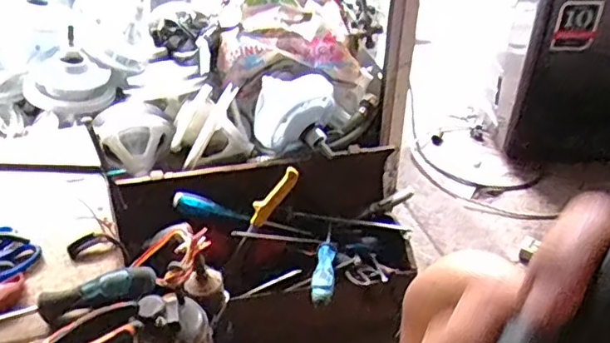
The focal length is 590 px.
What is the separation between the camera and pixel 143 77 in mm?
1016

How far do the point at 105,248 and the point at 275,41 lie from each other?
1.566 feet

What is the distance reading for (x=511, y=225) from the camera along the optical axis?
1.223 metres

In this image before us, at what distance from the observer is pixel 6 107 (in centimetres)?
99.9

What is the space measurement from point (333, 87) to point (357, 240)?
26.5 centimetres

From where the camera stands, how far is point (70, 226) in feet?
2.245

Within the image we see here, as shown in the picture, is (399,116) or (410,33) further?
(399,116)

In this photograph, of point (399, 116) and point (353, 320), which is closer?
point (353, 320)

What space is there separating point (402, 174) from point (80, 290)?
878 mm

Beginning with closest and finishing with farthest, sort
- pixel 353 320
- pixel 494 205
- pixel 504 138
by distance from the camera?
pixel 353 320 → pixel 494 205 → pixel 504 138

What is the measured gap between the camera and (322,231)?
976 millimetres

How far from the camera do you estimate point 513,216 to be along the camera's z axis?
1.247m

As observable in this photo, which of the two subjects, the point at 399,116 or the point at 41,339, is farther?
the point at 399,116

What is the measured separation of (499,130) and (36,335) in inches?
46.99

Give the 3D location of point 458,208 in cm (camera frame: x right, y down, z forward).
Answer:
(32.7, 7.9, 125.8)

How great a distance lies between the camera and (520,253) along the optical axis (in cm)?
114.6

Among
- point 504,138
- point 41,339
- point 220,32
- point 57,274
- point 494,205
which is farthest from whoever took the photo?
point 504,138

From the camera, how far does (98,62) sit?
3.313 ft

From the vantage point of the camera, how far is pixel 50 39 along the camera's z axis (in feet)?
3.324

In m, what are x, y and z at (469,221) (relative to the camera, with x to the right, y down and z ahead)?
(0.342, 0.103, 1.228)

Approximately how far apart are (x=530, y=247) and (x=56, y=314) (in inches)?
34.65

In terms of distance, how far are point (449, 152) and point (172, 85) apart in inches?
28.89

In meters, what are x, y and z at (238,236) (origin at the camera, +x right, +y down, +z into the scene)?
(-0.102, 0.099, 0.907)
